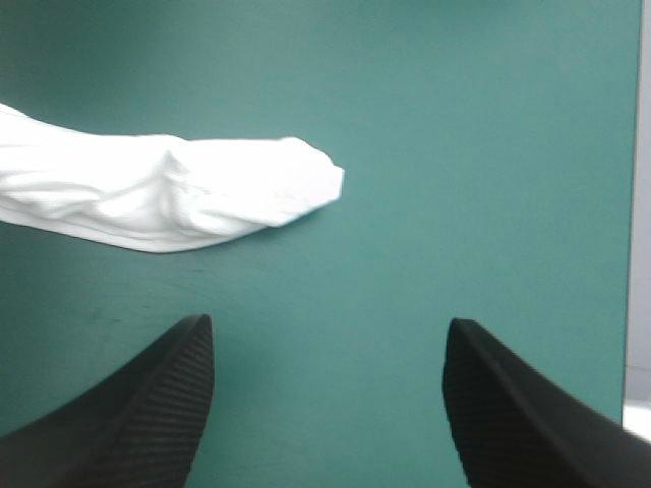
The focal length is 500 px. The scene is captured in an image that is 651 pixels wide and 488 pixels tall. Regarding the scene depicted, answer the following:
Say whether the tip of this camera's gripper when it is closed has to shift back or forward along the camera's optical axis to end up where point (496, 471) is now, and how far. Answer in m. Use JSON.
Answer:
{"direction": "back", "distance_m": 0.031}

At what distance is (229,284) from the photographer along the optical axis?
13.56 inches

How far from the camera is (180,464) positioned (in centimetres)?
10.1

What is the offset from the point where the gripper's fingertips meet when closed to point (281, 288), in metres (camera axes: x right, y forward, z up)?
(-0.032, 0.229, -0.016)

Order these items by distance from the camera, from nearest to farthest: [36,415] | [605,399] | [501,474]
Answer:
1. [501,474]
2. [36,415]
3. [605,399]

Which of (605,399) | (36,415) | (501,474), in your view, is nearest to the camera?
(501,474)

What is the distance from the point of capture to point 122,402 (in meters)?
0.081

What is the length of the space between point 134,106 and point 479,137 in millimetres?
270

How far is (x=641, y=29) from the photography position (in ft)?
1.533

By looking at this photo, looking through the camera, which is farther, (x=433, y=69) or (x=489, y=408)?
(x=433, y=69)

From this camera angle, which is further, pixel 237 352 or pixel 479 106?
pixel 479 106

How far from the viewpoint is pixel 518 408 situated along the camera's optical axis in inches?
3.24

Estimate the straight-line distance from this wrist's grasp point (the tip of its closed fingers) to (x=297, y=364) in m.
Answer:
0.229

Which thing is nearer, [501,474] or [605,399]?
[501,474]

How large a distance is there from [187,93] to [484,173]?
241mm

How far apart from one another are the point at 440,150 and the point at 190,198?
200 millimetres

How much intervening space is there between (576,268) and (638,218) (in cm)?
8.9

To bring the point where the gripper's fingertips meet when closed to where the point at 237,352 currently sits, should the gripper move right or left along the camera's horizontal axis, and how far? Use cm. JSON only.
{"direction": "left", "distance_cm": 5.9}

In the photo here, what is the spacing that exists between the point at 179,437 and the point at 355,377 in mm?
262

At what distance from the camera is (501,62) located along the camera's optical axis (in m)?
0.439

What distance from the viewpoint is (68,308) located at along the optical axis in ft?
1.044

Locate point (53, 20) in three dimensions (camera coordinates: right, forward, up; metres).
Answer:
(-0.194, 0.363, 0.143)

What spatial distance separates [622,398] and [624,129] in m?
0.228

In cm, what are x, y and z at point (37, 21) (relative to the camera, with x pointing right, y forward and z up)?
(-20.4, 36.0, 14.1)

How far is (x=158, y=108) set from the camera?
363mm

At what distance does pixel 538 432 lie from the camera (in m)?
0.075

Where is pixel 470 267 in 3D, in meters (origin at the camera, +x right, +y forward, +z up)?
(0.112, 0.388, -0.037)
